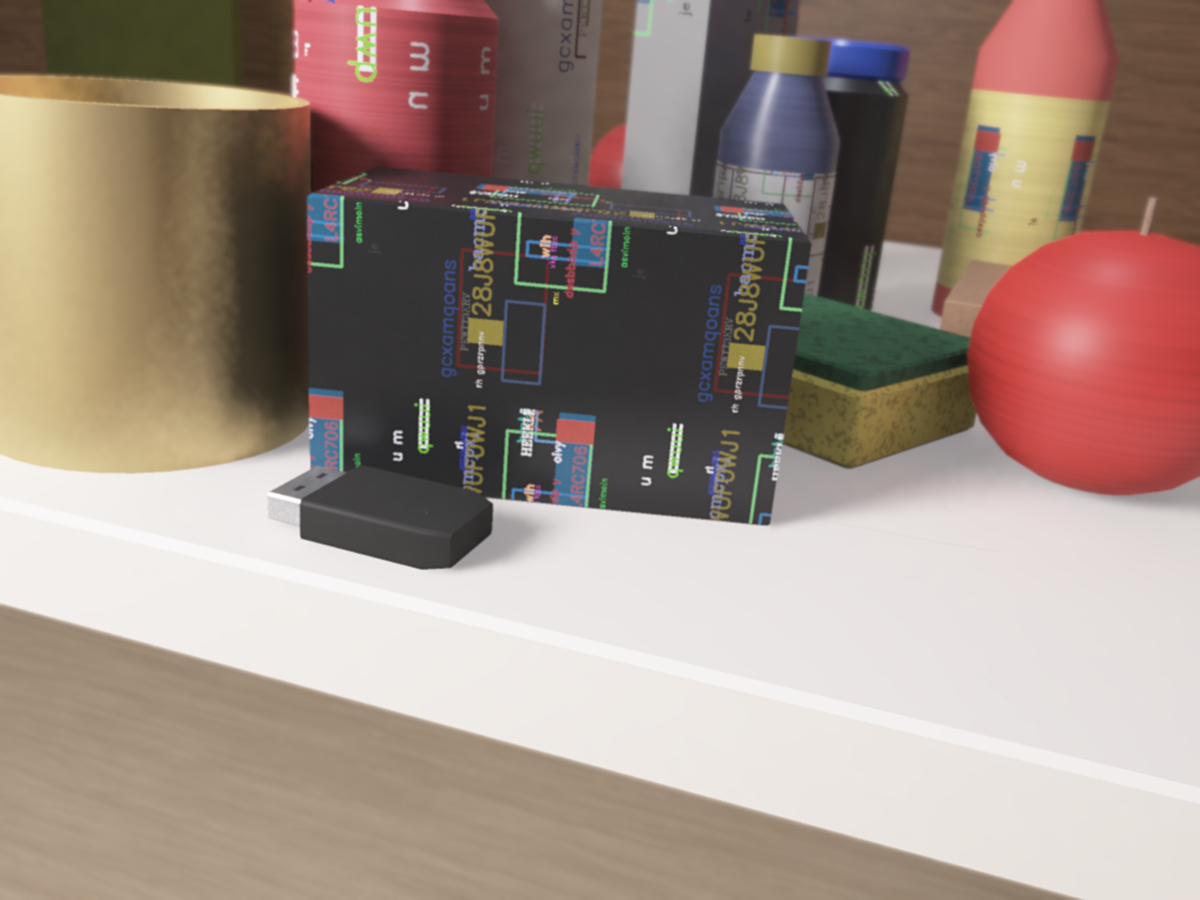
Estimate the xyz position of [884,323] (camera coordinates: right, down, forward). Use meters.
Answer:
(0.098, -0.043, 0.382)

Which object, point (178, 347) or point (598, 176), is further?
point (598, 176)

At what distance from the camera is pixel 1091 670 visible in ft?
0.76

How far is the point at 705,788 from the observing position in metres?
0.23

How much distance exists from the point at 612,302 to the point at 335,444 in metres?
0.08

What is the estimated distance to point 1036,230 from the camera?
509 millimetres

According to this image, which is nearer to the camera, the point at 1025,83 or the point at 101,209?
the point at 101,209

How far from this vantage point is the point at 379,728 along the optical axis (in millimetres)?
1716

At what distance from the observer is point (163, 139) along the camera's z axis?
0.26 meters

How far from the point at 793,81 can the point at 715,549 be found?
0.756 feet

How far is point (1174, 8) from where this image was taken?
3.09 m

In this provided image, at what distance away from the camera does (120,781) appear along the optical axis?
1.55 meters

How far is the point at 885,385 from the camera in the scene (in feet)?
1.08

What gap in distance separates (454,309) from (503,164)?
125 mm

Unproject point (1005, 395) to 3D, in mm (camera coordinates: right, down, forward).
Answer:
(114, -15, 314)

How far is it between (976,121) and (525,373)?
334 mm

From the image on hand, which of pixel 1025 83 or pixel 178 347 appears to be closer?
pixel 178 347
